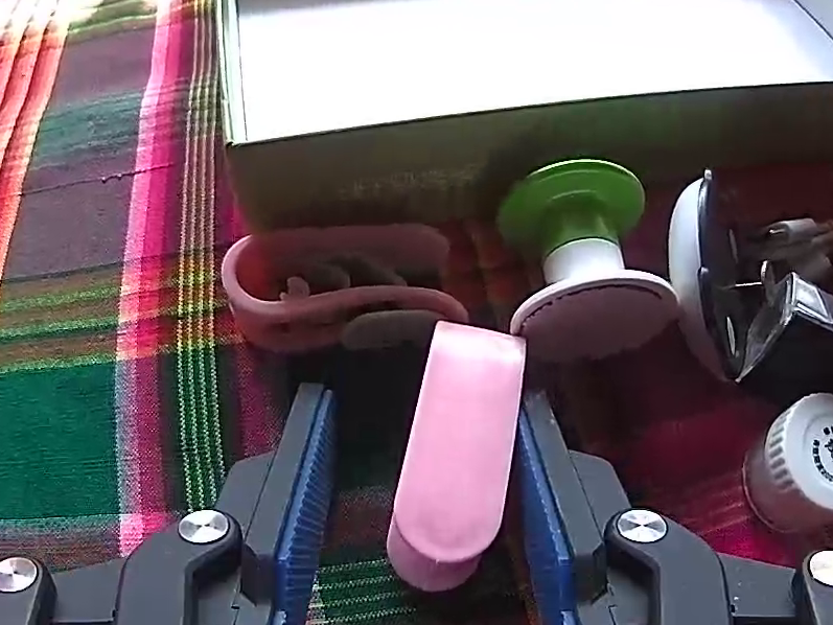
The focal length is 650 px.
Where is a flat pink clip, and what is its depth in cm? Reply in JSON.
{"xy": [457, 450], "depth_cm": 10.1}
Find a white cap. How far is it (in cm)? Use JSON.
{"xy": [823, 461], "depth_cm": 10.3}
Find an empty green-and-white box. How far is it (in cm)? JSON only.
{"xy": [525, 147], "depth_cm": 14.2}
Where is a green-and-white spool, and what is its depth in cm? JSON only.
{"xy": [577, 241], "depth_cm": 12.6}
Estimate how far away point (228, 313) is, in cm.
14.0
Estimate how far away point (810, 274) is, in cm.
14.5
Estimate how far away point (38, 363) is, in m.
0.13
